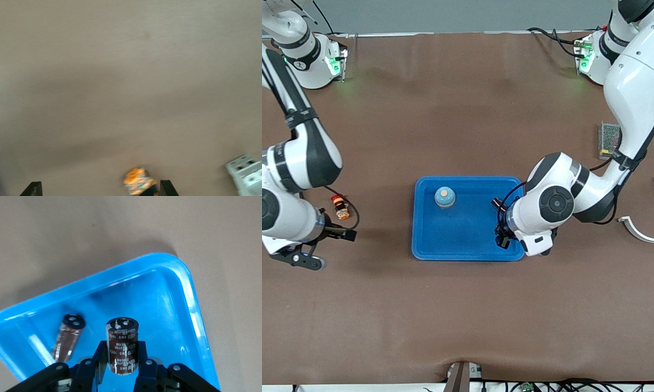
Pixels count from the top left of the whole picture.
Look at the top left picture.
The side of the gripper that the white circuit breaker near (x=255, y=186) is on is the right.
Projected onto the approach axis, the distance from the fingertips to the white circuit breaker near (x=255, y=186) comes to 100 mm.
